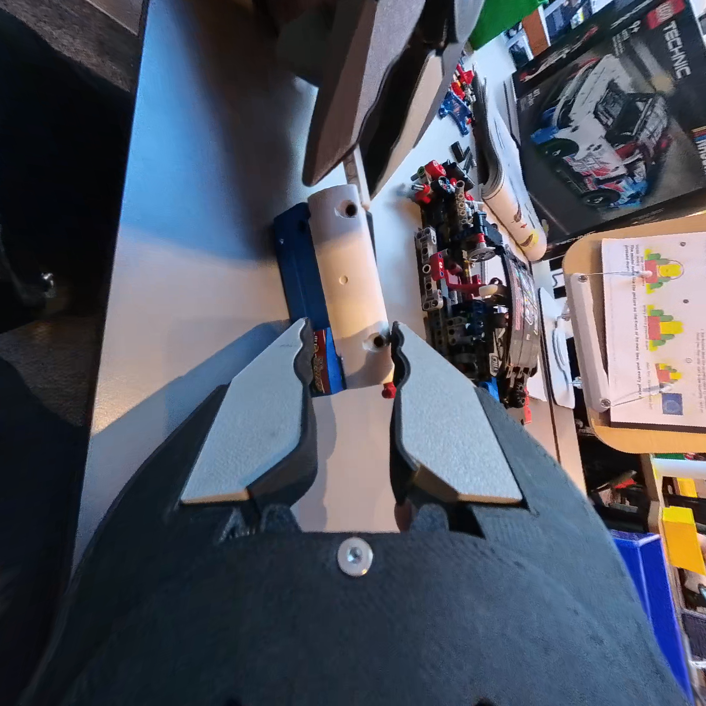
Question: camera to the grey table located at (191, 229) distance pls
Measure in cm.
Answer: Around 13.2 cm.

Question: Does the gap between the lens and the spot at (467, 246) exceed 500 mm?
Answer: No.

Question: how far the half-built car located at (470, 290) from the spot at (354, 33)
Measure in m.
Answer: Around 0.174 m, point to point.

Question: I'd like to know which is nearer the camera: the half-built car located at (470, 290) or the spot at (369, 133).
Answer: The nearer one is the spot at (369, 133).

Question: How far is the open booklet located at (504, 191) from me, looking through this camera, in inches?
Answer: Looks like 15.5 in.

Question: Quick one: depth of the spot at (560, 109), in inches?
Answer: The camera is 23.7 in from the spot at (560, 109).

